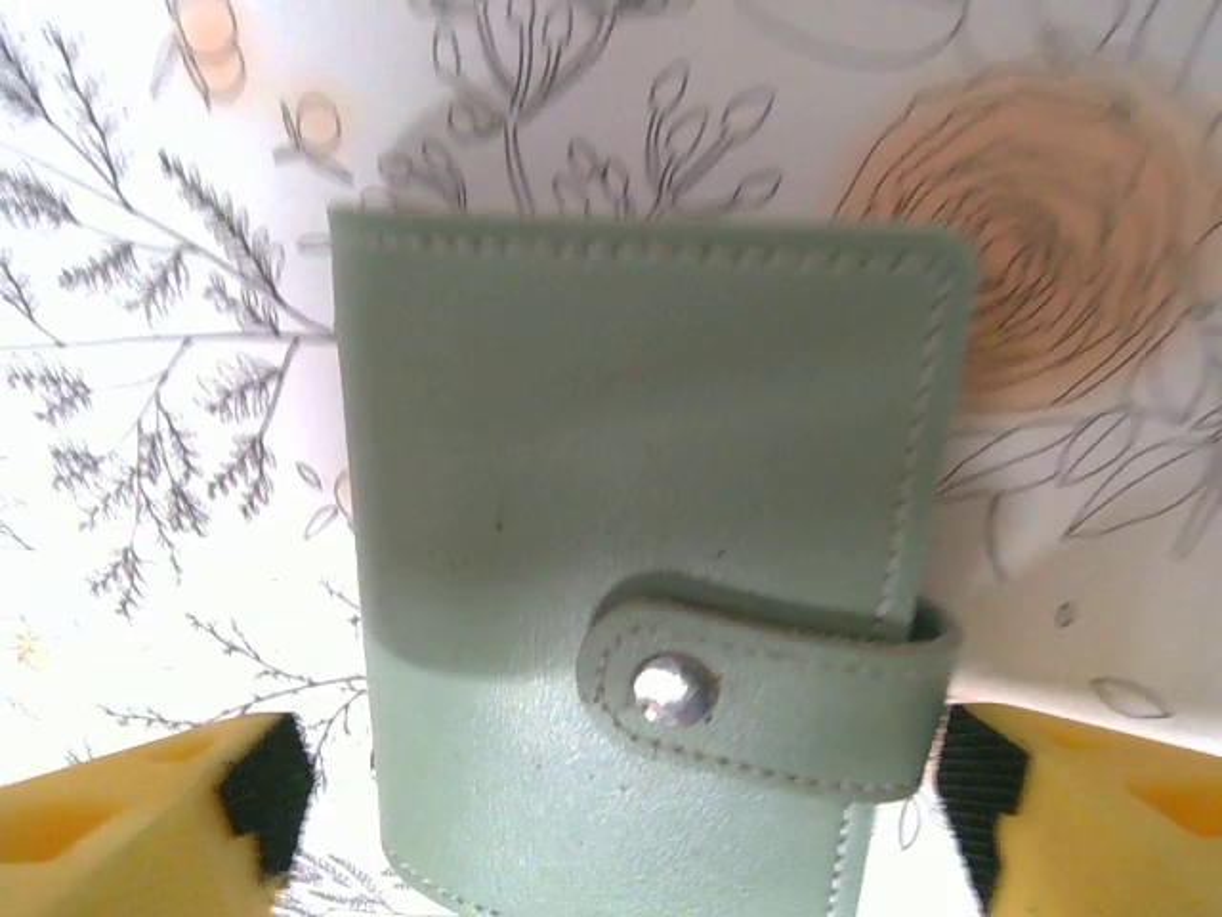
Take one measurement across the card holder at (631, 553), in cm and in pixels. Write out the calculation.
Real size ≈ 7.1 cm
Edges: (357, 558), (919, 582)
Size in pixels = sqrt((919 - 357)^2 + (582 - 558)^2) = 563 px
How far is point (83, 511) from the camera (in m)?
0.14
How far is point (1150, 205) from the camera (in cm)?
7.9
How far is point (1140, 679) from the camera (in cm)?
9.6
